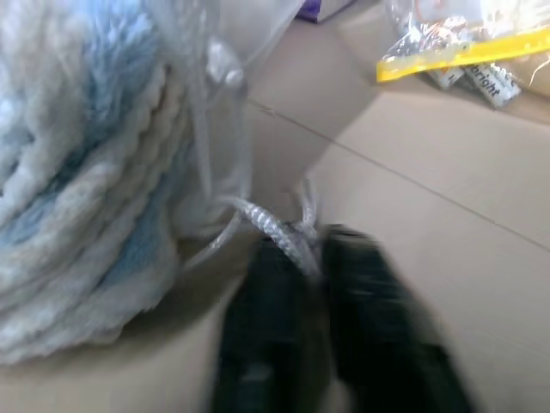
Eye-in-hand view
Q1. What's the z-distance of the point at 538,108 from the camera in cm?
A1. 17.2 cm

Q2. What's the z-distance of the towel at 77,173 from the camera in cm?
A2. 5.7 cm

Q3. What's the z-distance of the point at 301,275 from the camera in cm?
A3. 7.3 cm

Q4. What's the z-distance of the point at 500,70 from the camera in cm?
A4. 16.3 cm

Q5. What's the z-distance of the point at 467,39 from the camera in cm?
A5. 15.9 cm

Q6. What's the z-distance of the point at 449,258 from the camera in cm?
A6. 10.7 cm

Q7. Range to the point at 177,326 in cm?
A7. 8.1 cm

